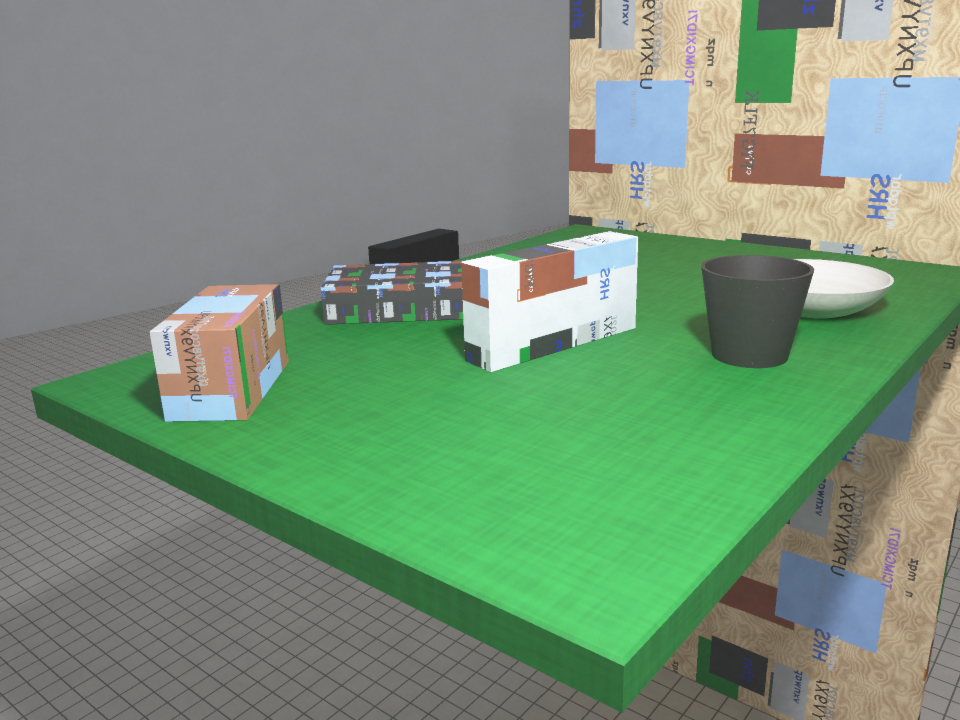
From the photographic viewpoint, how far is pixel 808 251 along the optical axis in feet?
3.598

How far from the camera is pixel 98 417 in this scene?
649mm

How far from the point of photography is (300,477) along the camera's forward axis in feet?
1.782

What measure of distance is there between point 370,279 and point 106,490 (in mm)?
1600

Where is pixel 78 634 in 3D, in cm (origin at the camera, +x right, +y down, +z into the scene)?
(-77.0, 52.7, 160.7)

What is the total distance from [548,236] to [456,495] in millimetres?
784

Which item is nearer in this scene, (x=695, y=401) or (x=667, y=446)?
(x=667, y=446)

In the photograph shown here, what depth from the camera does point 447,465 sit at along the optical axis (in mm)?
552

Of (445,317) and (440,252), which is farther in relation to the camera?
(440,252)

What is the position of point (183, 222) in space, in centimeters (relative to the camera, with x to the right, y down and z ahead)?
(-134.0, -62.1, 378.5)

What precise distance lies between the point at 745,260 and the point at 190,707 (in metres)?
1.196

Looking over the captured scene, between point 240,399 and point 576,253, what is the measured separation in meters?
0.312

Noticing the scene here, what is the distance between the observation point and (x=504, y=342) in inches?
28.06

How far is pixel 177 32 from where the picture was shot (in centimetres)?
357.3

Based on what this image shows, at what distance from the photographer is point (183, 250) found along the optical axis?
3.815 m

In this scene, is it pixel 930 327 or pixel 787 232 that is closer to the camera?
pixel 930 327

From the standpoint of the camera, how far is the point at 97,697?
56.85 inches
